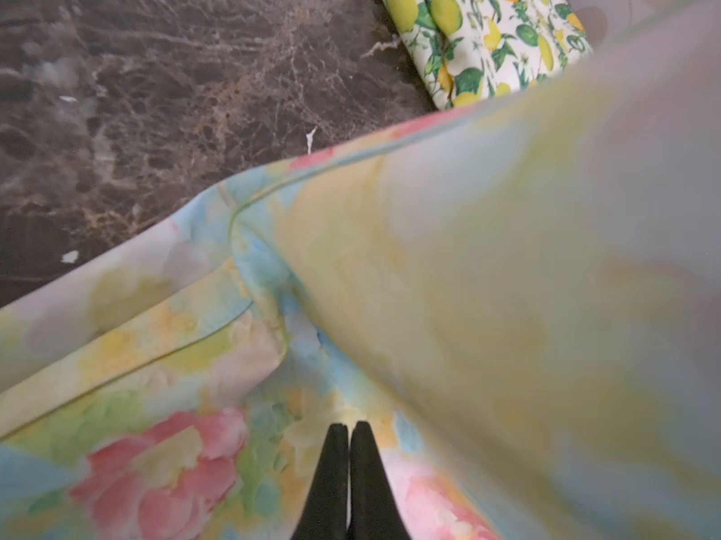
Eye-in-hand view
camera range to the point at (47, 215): 9.2 cm.
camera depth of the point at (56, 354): 8.6 cm.
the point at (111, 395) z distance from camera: 8.4 cm.
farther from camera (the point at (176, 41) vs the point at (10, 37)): The point at (176, 41).
